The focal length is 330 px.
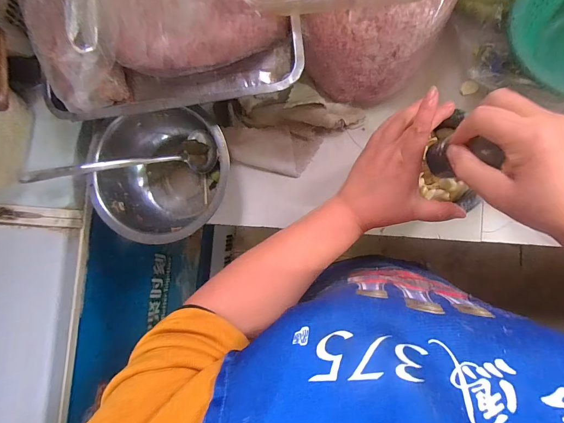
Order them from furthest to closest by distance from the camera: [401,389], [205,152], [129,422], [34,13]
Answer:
1. [205,152]
2. [34,13]
3. [129,422]
4. [401,389]

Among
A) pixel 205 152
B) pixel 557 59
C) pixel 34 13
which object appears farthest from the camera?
pixel 205 152

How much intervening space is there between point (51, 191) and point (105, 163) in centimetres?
9.9

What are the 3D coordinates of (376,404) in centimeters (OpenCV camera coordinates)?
(5.0, 10.1, 16.6)

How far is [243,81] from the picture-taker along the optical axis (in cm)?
48.1

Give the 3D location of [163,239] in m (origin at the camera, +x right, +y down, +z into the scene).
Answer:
(-0.166, 0.040, 0.488)

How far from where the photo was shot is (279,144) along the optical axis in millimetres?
558

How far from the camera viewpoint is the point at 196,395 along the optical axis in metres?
0.22

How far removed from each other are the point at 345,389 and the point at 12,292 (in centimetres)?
75.4

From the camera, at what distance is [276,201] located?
57.0 centimetres

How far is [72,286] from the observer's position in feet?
1.95

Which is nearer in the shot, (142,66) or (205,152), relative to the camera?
(142,66)

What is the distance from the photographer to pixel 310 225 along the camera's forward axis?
35.4cm

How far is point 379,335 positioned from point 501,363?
0.07 m

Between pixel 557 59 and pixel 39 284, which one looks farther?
pixel 39 284

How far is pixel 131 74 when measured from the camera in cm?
52.8

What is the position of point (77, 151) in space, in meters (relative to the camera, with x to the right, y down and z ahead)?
(-0.341, -0.102, 0.594)

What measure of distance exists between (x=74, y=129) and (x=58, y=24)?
212mm

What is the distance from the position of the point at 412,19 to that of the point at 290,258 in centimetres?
34.5

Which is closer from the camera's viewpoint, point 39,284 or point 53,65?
point 53,65

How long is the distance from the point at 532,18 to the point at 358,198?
310mm

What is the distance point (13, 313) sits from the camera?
0.73 metres

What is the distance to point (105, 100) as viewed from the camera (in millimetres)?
494
